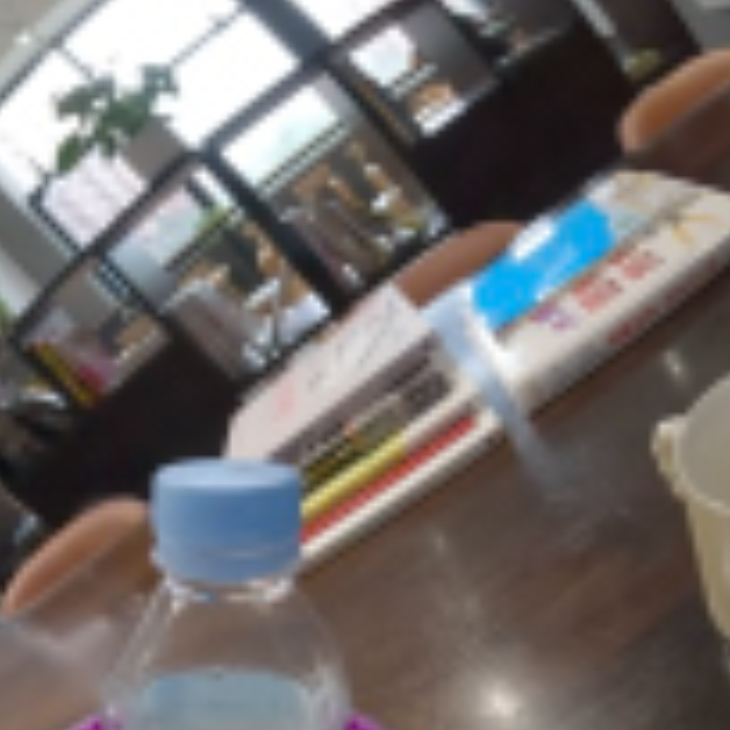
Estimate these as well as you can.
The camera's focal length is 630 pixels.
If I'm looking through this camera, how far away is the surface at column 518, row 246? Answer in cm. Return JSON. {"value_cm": 71.4}
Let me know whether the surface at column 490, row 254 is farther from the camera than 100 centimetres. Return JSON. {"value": false}
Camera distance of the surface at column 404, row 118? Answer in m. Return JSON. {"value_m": 1.525}
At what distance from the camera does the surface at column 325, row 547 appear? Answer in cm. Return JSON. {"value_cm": 48.0}
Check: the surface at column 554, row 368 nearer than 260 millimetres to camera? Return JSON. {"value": false}
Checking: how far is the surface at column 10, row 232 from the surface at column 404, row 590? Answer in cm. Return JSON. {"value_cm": 621.9}
